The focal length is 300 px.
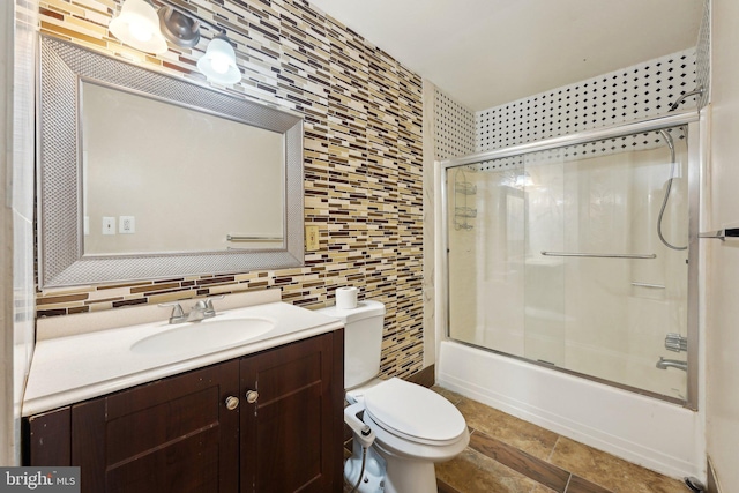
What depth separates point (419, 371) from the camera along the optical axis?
2.17 meters

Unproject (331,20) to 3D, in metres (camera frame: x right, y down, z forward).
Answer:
(-0.20, -1.22, 1.61)

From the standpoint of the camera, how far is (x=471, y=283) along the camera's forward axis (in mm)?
2551

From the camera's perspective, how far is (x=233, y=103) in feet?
4.13

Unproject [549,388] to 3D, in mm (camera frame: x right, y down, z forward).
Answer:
(1086, 859, 1798)

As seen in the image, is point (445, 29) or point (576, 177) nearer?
point (445, 29)

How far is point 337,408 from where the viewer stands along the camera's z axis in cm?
108

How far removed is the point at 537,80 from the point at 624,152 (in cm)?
80

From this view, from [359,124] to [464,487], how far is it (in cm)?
195

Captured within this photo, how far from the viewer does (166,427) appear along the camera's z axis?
2.39ft

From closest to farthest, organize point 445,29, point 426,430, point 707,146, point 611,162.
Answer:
1. point 426,430
2. point 707,146
3. point 445,29
4. point 611,162

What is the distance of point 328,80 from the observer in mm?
1604

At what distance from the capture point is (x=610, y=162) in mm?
2150

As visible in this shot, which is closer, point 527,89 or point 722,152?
point 722,152

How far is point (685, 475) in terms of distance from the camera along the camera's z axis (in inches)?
54.9

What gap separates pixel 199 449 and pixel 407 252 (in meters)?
1.56

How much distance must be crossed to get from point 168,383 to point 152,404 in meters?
0.05

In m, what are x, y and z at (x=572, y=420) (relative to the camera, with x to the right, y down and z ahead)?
(1.16, 1.00, 1.70)

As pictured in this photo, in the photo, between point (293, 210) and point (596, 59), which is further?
point (596, 59)

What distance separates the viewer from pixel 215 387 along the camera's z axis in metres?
0.80

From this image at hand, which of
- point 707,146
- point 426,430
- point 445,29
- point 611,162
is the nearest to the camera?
point 426,430

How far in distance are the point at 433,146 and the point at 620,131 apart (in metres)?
1.11

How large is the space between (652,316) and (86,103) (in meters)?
3.16
